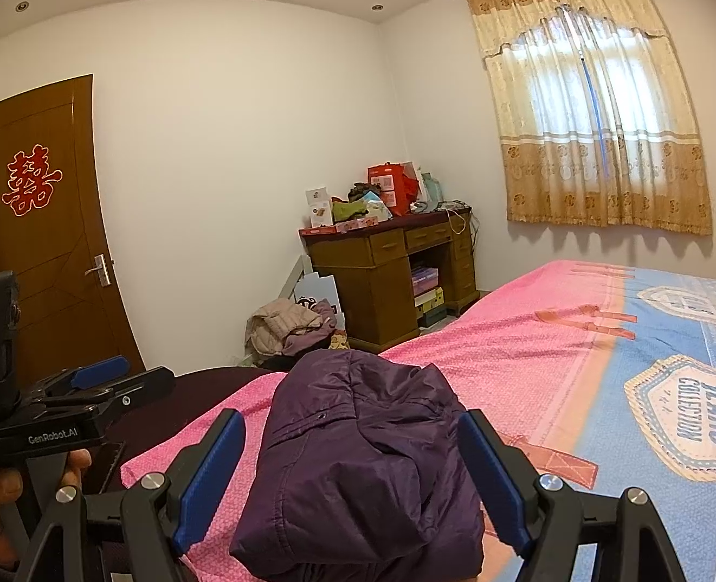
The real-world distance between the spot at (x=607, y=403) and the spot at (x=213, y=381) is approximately 78.1cm.
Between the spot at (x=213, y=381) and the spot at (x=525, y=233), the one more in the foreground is the spot at (x=213, y=381).
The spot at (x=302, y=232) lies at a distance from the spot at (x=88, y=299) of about 130.5cm.
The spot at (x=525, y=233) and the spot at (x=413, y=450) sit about 224.5cm from each other.
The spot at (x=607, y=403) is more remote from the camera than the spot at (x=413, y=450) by 15.6cm.
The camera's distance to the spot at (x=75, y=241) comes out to 116.3cm.
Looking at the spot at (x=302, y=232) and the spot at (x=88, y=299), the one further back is the spot at (x=302, y=232).
